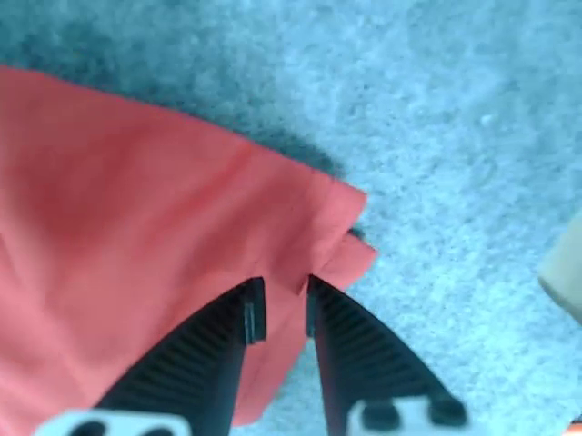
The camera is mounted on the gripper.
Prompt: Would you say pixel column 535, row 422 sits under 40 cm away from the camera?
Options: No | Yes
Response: Yes

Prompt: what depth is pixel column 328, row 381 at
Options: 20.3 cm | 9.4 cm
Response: 9.4 cm

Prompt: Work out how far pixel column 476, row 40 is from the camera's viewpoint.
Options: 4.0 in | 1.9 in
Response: 4.0 in

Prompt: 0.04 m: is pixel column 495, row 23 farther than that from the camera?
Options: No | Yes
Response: Yes

